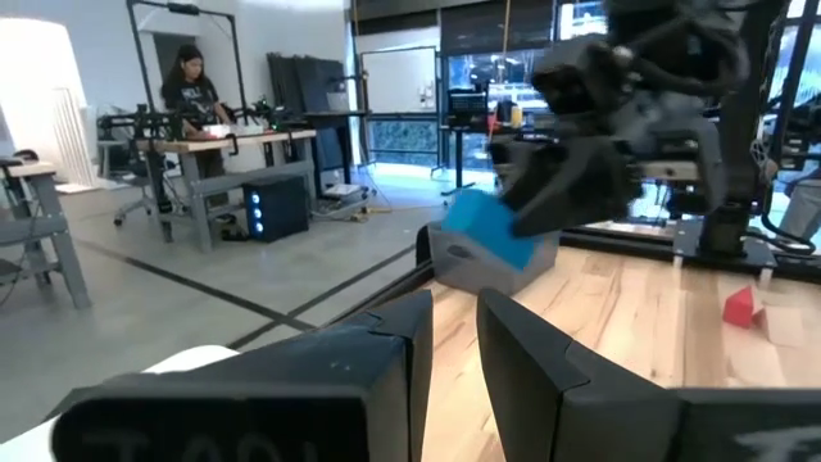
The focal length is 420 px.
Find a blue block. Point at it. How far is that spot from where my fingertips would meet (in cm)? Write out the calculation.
Where the fingertips would meet: pixel (453, 308), depth ≈ 11.0 cm
Blue block: pixel (480, 217), depth ≈ 26.0 cm
Ahead = object depth - fingertip depth = 26.0 - 11.0 = 15.0 cm
Right of the fingertips ≈ 3.1 cm
Down from the fingertips ≈ -3.0 cm
Straight-line distance = √(ahead² + right² + down²) = √(15.0² + 3.1² + (-3.0)²) = 15.6 cm
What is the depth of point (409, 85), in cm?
520.1
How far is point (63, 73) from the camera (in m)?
3.664
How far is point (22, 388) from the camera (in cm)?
176.9
